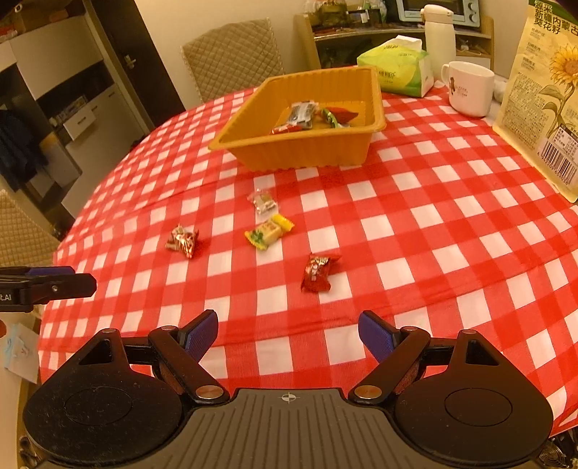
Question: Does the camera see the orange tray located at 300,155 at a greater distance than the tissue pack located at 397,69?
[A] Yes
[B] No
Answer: [B]

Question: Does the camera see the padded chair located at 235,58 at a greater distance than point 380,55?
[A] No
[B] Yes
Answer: [B]

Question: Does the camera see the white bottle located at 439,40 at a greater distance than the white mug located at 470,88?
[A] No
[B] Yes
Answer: [B]

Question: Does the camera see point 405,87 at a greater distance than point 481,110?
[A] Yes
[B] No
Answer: [A]

